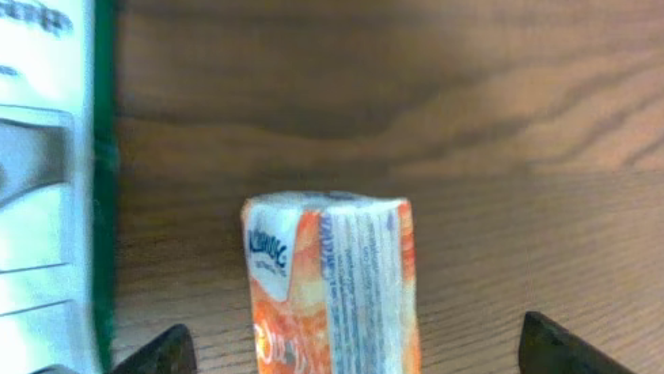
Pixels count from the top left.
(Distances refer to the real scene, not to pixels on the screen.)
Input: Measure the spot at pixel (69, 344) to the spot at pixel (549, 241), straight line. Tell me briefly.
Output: Just about 18.5 centimeters.
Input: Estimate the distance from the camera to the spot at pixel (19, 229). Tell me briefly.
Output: Close to 10.1 centimeters.
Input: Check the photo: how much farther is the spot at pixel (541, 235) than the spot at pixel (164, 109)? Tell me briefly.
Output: Something like 6.8 centimeters.
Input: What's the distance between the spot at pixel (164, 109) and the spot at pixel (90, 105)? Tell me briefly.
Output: approx 2.0 centimeters
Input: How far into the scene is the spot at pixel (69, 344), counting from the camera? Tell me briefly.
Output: Maybe 10.7 centimeters.
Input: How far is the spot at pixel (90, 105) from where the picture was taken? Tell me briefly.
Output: Depth: 11.2 centimeters.
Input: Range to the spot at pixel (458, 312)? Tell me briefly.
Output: Approximately 17.3 centimeters.
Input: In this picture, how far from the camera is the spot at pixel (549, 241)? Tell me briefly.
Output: 19.6 centimeters, roughly.
